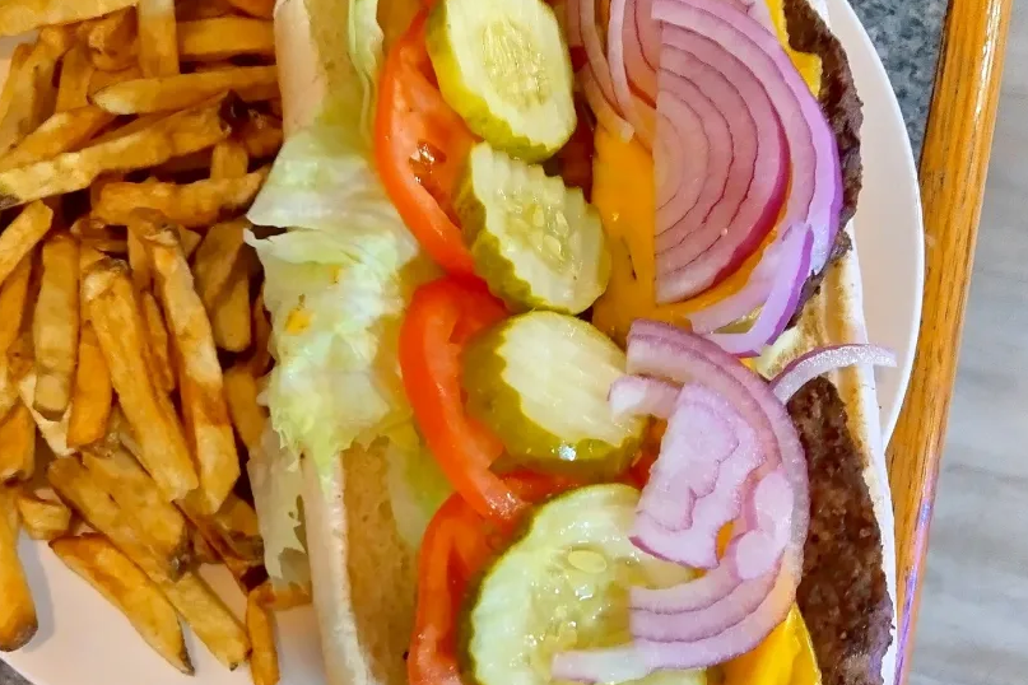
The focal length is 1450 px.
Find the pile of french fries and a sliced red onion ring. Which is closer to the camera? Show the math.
Pile of french fries: at (102, 296), depth: about 35.5 cm
Sliced red onion ring: at (750, 549), depth: about 30.7 cm
Comparison: 30.7 < 35.5
Closer to the camera: sliced red onion ring
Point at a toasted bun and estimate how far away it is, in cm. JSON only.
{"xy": [362, 481], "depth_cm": 34.7}
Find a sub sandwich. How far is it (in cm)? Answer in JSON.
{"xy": [573, 271], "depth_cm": 33.2}
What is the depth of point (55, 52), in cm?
38.5
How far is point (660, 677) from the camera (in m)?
0.312
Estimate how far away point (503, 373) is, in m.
0.310
